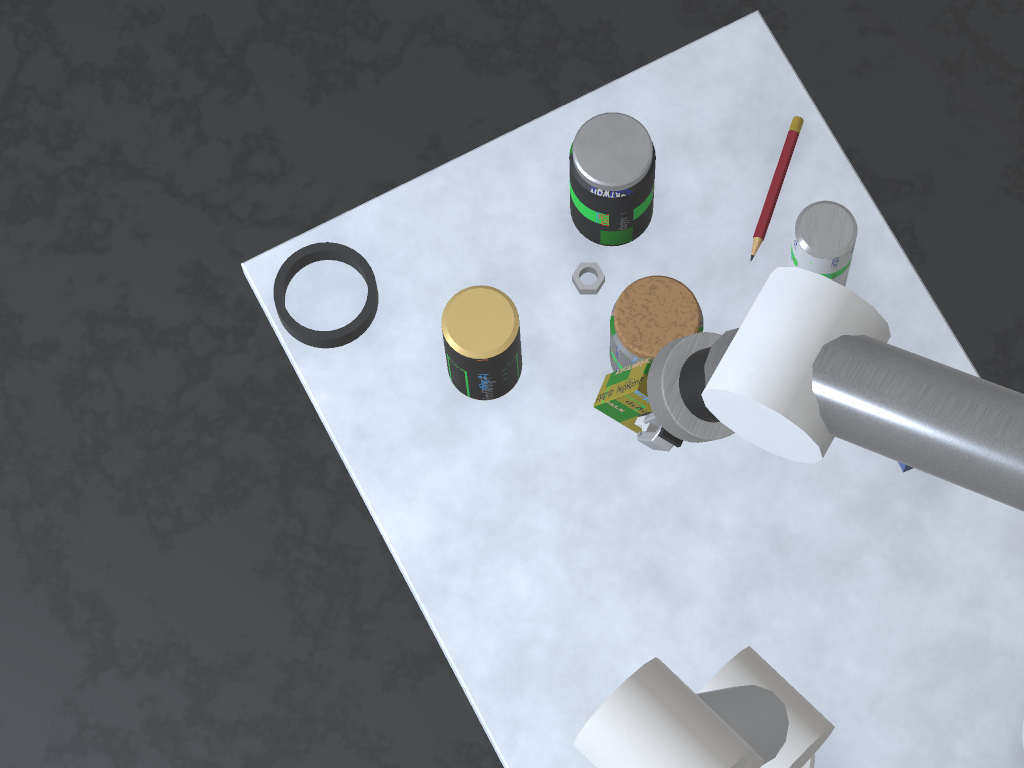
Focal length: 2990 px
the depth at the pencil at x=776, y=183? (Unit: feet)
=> 8.8 feet
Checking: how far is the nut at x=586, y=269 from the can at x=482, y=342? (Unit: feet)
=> 0.6 feet
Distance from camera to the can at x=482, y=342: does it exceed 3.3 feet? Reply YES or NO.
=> YES
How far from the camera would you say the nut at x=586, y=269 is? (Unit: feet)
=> 8.7 feet
